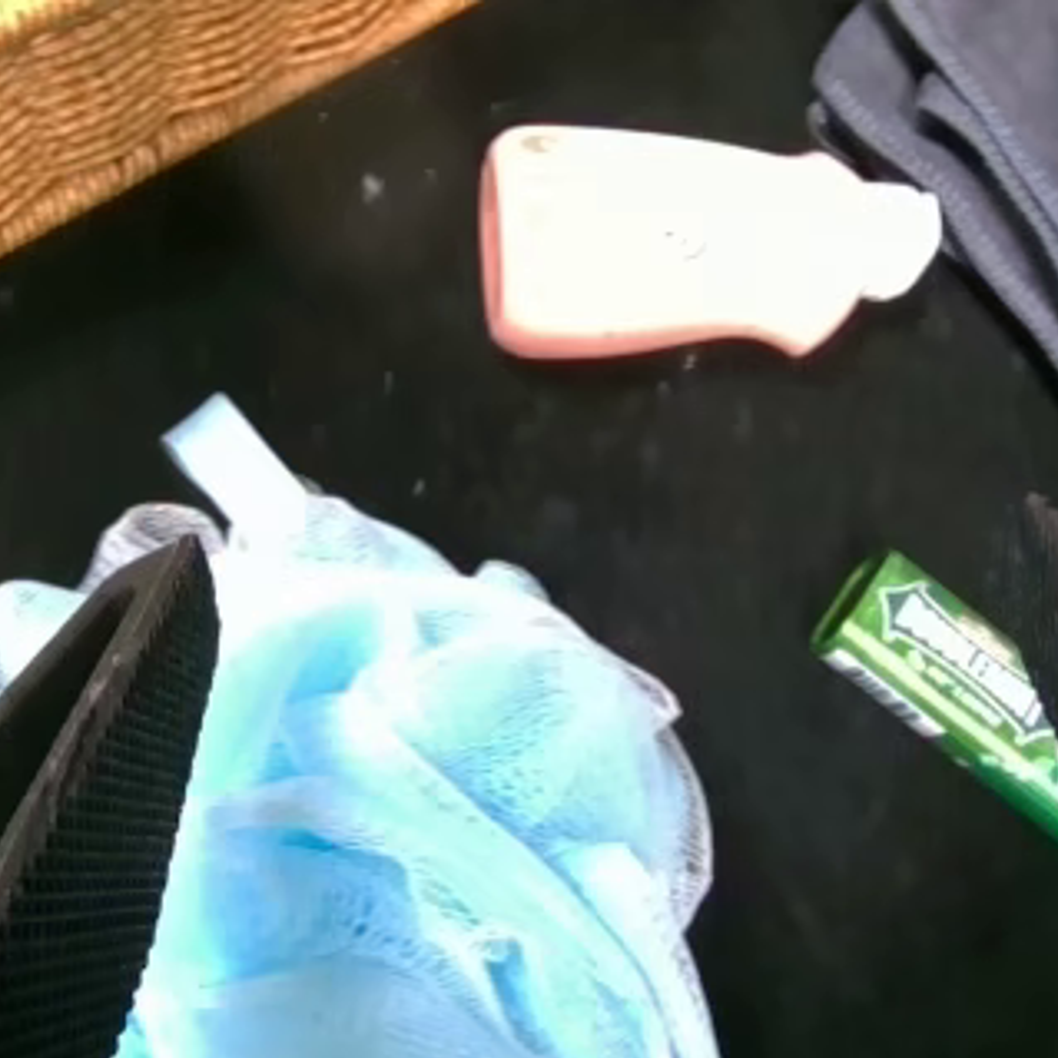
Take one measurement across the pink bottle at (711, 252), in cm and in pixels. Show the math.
Actual size ≈ 4.5 cm
Opposite edges: (711, 144), (711, 336)
Size in pixels = 336 − 144 = 192 px
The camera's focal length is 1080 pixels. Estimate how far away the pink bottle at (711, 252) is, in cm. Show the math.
Depth = focal length × actual size / size in pixels = 1080 × 4.5 / 192 = 25.3 cm
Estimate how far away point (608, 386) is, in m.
0.27
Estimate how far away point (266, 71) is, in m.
0.25
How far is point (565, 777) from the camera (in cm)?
15.2
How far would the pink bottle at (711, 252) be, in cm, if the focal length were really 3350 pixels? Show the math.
Depth = focal length × actual size / size in pixels = 3350 × 4.5 / 192 = 78.5 cm
